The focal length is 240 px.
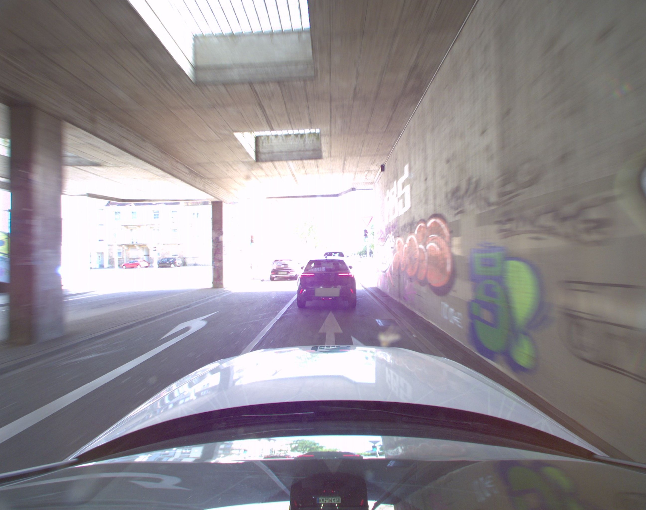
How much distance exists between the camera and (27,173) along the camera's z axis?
4.19 meters

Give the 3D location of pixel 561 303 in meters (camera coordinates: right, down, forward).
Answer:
(2.10, 0.44, 2.17)

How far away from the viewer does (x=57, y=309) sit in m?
4.38

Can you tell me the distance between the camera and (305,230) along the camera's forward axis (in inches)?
2000

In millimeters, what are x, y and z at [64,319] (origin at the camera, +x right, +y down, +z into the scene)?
(-4900, 1218, 4501)

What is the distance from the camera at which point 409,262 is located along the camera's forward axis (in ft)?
21.0

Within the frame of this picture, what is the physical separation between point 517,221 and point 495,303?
40.8 inches

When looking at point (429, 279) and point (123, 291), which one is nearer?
point (429, 279)

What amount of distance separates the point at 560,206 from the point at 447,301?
2.49m

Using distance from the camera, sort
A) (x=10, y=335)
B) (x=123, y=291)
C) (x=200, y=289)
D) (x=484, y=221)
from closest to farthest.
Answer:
(x=484, y=221) → (x=10, y=335) → (x=200, y=289) → (x=123, y=291)

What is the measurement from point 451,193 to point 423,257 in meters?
1.74

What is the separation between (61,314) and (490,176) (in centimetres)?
742

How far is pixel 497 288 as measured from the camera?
3.02 metres

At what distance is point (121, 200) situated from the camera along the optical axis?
13.4m

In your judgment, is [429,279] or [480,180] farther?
[429,279]

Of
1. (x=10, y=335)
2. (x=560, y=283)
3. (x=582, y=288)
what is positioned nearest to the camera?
(x=582, y=288)

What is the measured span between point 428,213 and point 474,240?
5.85 feet

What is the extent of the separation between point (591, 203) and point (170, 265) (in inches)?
1881

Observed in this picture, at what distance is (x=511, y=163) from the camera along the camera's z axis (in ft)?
8.98

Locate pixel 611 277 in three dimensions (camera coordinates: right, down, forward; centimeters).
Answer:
(210, 17, 178)

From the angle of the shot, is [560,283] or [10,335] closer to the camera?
[560,283]

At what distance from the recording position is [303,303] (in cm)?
671

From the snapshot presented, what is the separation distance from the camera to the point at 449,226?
4165mm
